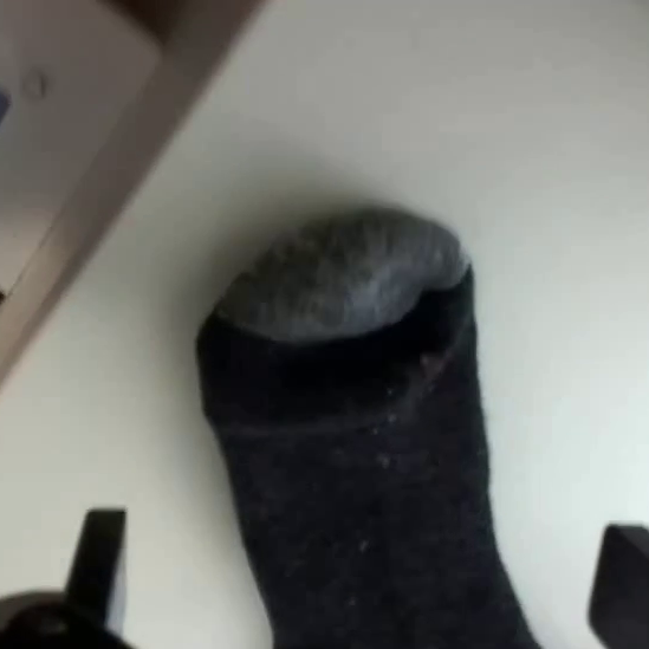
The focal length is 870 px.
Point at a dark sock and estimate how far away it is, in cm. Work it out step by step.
Position in the image: (376, 495)
Opposite edges: (239, 526), (489, 463)
Size in pixels = √((489 - 239)² + (526 - 463)²) = 258 px
Actual size ≈ 7.0 cm
Distance = focal length · actual size / size in pixels = 870 · 7.0 / 258 = 23.6 cm
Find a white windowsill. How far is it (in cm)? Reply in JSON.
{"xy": [590, 296], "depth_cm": 22.5}
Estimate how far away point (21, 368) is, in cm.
21.5
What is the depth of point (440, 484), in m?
0.235
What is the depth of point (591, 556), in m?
0.279
